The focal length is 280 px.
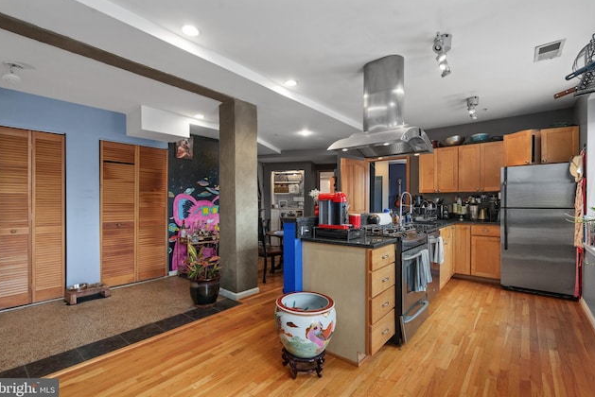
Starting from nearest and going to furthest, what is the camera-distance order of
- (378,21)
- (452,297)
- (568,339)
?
(378,21) → (568,339) → (452,297)

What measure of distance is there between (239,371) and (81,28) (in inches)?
106

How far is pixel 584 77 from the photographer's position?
1686 millimetres

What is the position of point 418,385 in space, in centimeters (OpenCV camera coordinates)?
(80, 124, 186)

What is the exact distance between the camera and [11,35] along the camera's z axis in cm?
211

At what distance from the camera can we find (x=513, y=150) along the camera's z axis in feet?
12.7

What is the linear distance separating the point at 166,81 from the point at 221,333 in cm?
257

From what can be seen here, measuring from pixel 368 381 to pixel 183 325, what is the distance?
181cm

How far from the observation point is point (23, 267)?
329 centimetres

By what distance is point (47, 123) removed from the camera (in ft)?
11.3

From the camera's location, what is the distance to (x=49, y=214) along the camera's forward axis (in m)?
3.47

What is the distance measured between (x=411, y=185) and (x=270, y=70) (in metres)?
3.63

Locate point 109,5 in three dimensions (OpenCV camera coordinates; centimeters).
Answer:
(-124, -127, 182)

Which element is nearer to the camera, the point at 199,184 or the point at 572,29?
the point at 572,29

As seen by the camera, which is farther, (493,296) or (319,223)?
(493,296)

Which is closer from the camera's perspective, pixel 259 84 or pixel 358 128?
pixel 259 84

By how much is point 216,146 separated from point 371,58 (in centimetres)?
355

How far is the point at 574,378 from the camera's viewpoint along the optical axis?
1933 millimetres

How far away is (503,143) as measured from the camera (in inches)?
162

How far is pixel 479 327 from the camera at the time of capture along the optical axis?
2.69 m

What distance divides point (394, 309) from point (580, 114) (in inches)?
137

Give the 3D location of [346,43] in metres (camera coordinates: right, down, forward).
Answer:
(0.41, -1.30, 2.34)

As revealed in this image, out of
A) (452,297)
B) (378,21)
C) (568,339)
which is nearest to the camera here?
(378,21)
